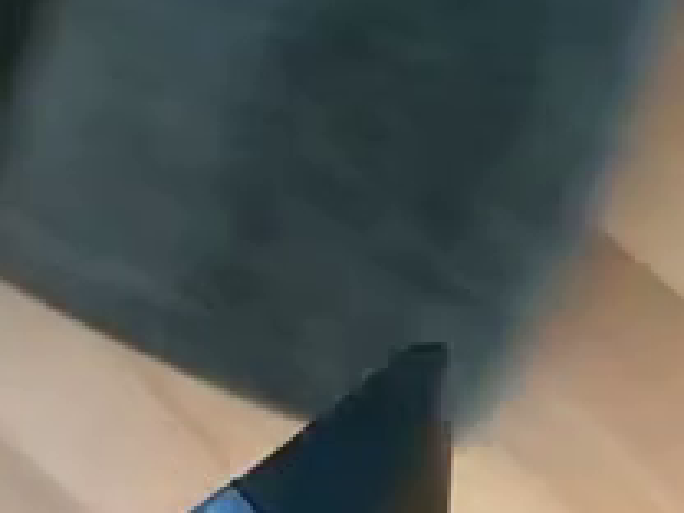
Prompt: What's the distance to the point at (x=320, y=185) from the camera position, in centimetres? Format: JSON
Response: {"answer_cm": 17.8}

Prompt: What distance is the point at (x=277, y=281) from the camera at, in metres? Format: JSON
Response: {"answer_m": 0.190}

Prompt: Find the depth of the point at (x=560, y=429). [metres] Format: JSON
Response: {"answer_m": 0.177}

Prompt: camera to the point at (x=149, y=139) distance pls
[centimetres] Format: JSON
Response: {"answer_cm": 19.2}

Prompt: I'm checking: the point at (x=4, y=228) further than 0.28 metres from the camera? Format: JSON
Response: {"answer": false}

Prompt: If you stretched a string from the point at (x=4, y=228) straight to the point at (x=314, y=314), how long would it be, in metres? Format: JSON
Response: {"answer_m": 0.063}

